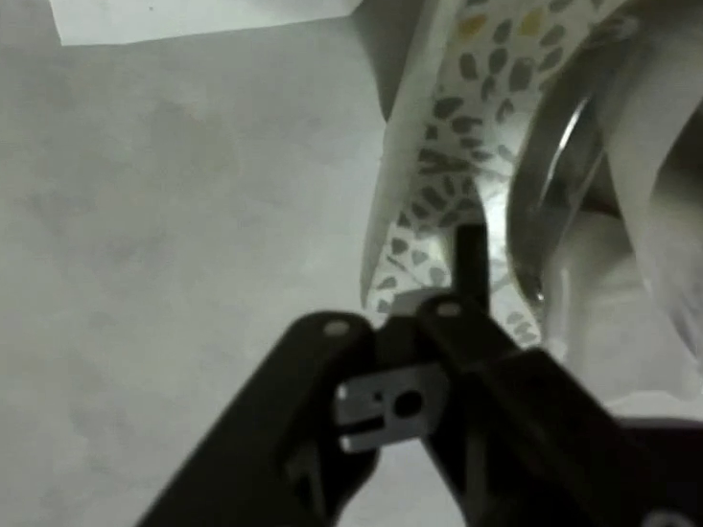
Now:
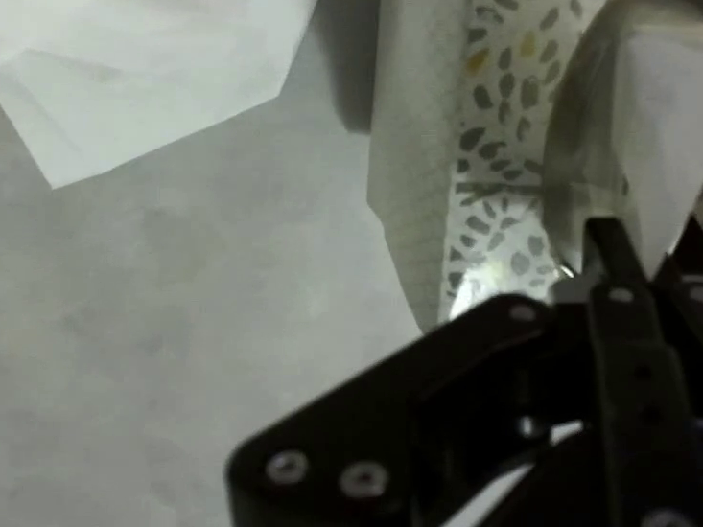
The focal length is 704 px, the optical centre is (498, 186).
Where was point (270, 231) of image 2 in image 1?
[292, 164]
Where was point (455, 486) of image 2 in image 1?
on the gripper
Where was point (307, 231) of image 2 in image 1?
[333, 175]
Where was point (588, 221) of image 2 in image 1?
moved
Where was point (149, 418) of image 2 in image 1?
[91, 333]
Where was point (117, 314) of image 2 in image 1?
[91, 209]
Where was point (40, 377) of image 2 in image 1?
out of view
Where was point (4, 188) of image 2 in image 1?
[5, 28]
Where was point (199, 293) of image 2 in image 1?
[191, 211]
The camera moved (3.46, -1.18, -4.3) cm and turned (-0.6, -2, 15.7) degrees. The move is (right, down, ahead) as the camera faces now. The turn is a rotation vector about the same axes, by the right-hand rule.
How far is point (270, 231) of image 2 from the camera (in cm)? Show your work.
In image 1: (292, 164)
Lens distortion: small
With the camera's turn undone = (292, 164) rotated by (0.6, 2, -15.7) degrees = (319, 210)
Parallax in x = 319 - 270 = 49 px
Pixels from centre = 319 - 498 = -179 px
Depth = (focal length * move right - pixels from centre * move ahead) / parallax = (704 * 3.46 - (-179) * (-4.3)) / 49 = (2435.84 - 769.7) / 49 = 1666.14 / 49 = 34.0 cm
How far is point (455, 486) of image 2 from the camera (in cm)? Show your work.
In image 1: it moves with the camera, so can't triangulate
Depth ~ 10.7 cm
